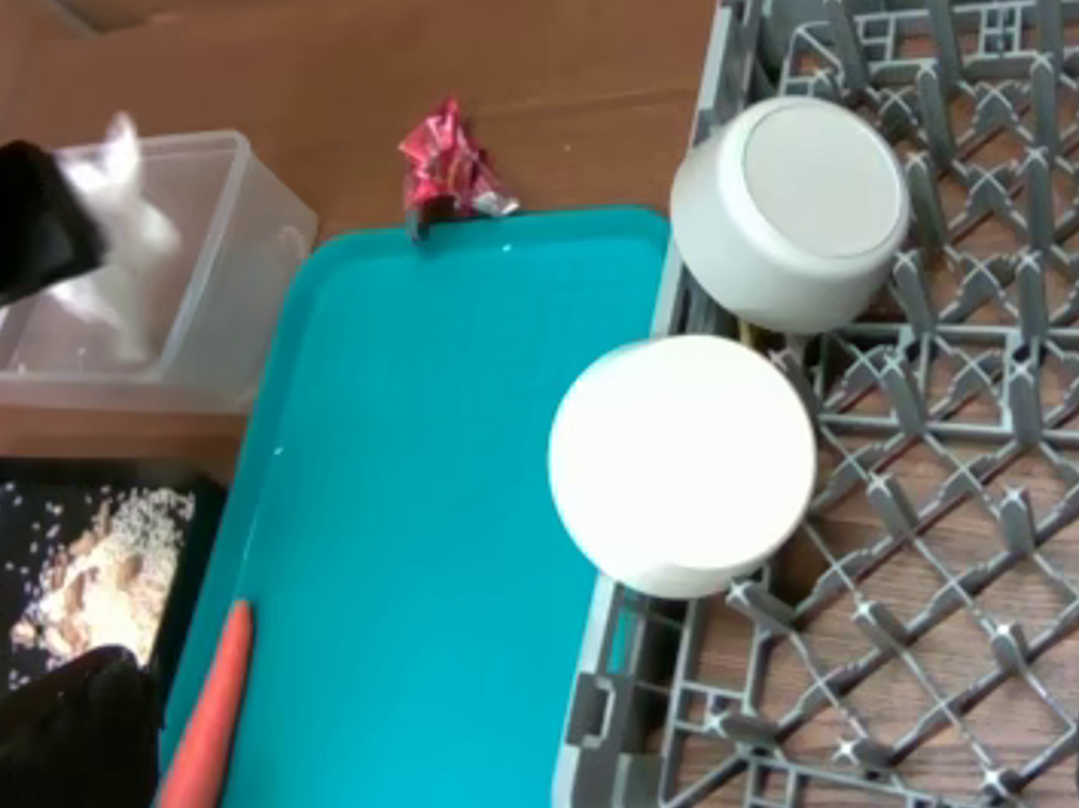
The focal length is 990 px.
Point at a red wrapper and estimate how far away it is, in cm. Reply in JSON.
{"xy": [452, 190], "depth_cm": 65.7}
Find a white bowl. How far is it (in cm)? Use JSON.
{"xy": [790, 196], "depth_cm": 44.9}
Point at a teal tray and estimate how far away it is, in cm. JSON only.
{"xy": [397, 556], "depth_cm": 58.7}
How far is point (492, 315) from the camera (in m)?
0.631
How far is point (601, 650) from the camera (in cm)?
41.3
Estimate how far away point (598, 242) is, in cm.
62.2
